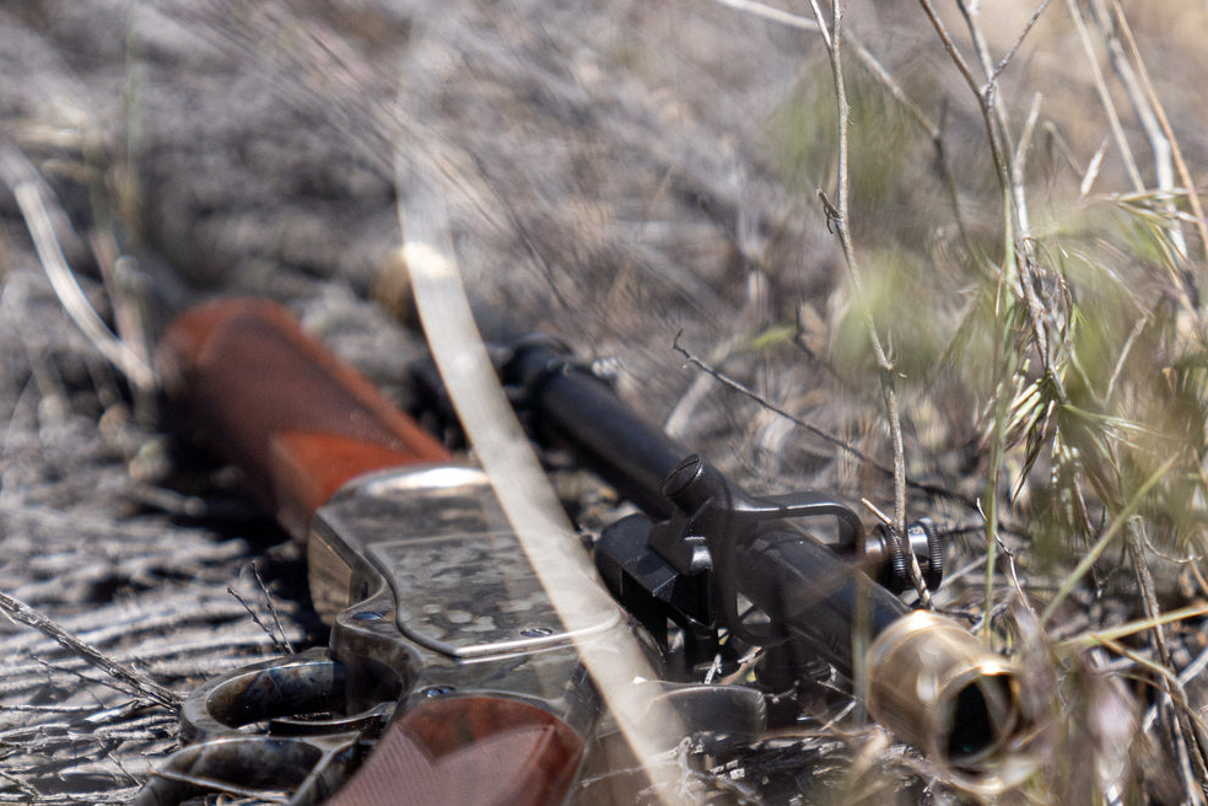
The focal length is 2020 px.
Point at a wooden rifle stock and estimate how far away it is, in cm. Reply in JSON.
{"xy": [284, 404], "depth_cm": 64.2}
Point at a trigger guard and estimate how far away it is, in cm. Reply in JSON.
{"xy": [228, 777], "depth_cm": 45.1}
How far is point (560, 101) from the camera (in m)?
0.790
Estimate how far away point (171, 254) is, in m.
0.761
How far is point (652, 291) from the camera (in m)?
0.711
